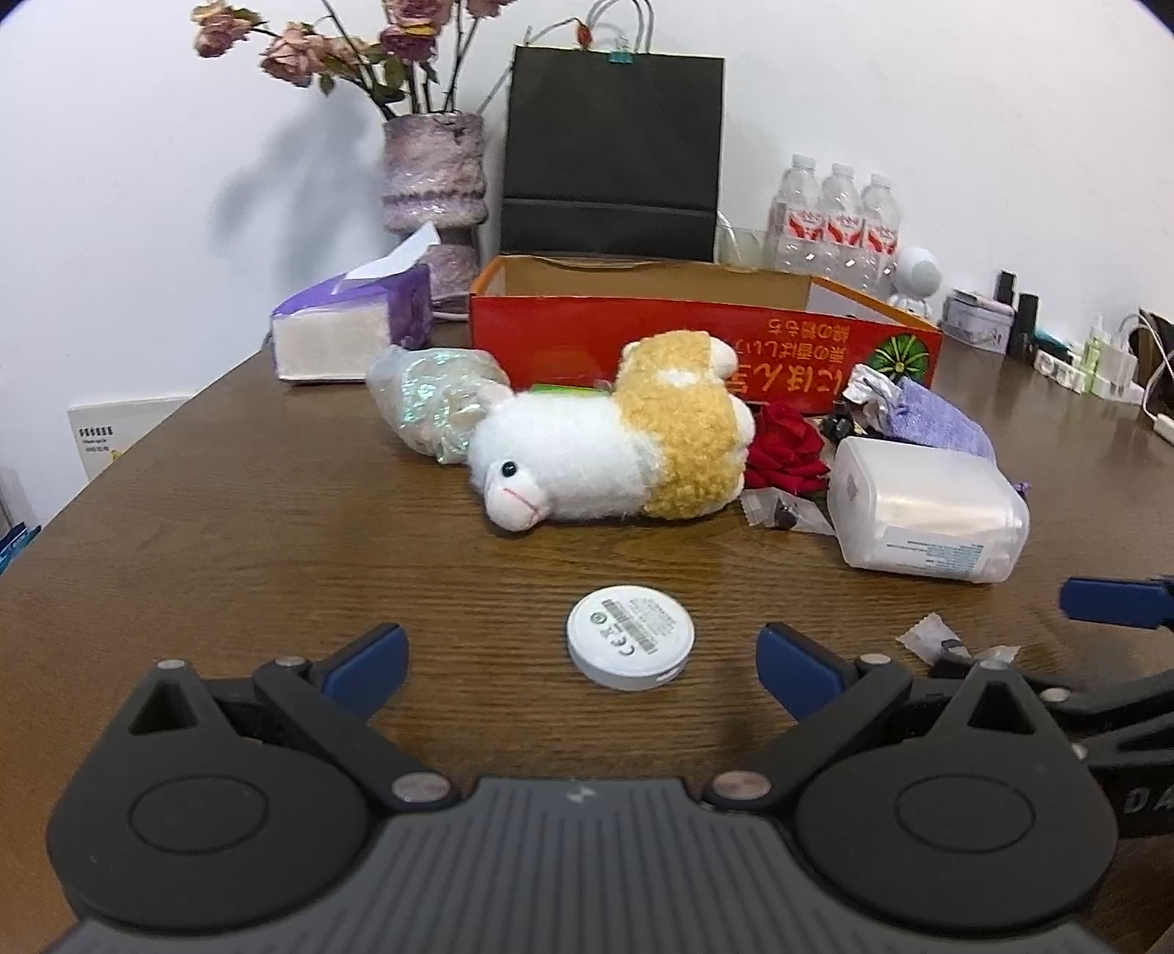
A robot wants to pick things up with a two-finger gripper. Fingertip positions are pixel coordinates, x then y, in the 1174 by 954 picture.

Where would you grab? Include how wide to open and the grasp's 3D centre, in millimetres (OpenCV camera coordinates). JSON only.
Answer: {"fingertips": [[535, 630], [721, 652]], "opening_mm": 63, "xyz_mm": [14, 50, 177]}

